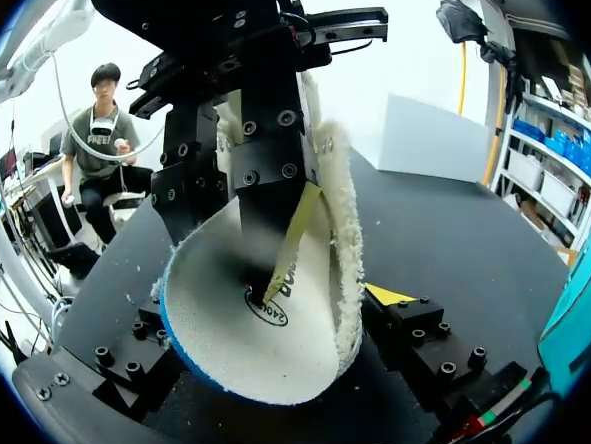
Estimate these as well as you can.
Operator: Depth to point (x=418, y=189), please.
Robot: Around 0.296 meters
Operator: Camera distance of point (x=367, y=324)?
Robot: Around 0.093 meters
Operator: distance from point (x=416, y=126) to point (x=418, y=189)?
Robot: Around 0.119 meters
Operator: Depth estimate for point (x=444, y=268), please.
Robot: Around 0.153 meters
Operator: For my depth test, please say which of point (x=416, y=126) and point (x=356, y=155) is the farther object.
Robot: Point (x=356, y=155)
